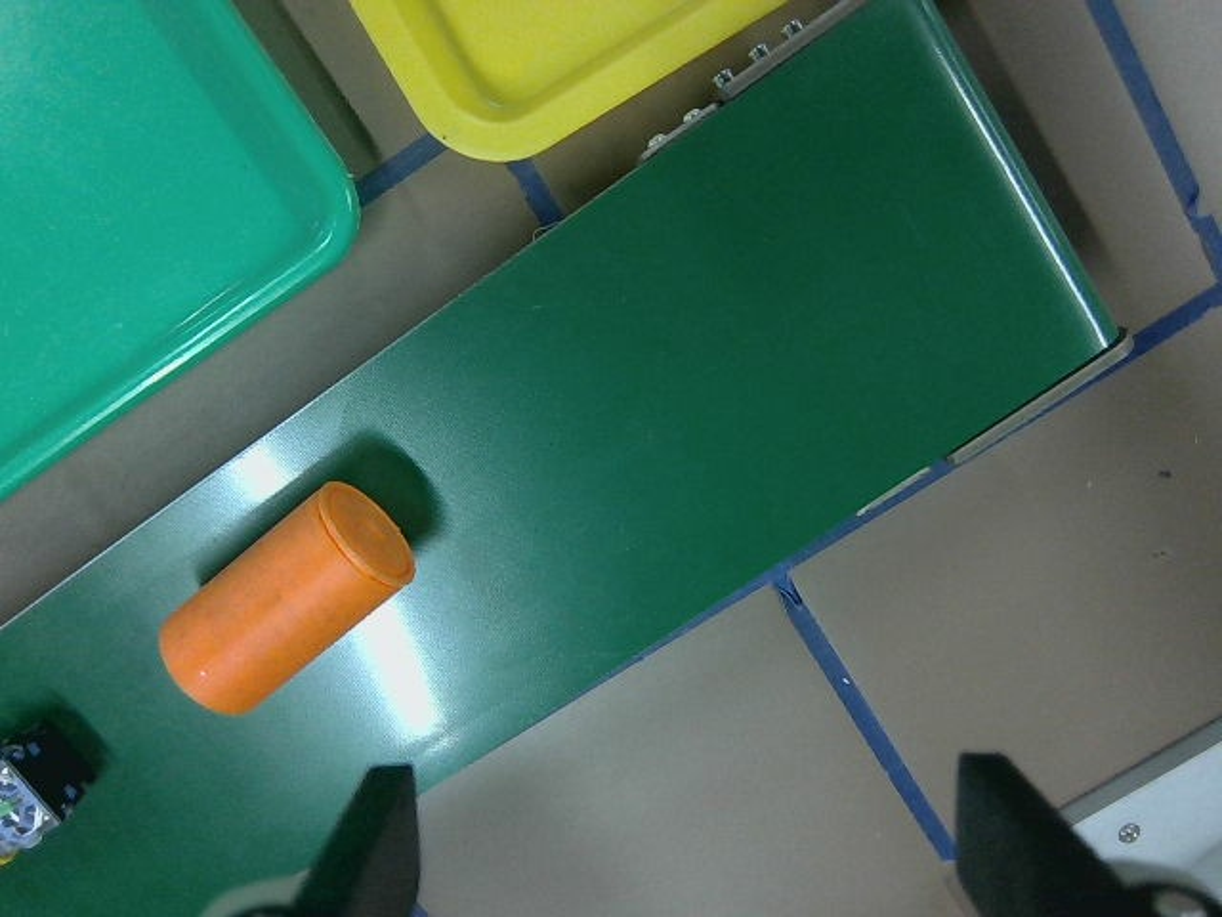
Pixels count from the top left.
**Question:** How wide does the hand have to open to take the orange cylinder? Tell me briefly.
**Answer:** Around 45 millimetres, I'd say.

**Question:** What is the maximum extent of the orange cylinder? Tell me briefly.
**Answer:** Around 92 millimetres, longest side.

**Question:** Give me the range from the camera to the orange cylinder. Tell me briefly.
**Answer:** It's 305 millimetres away.

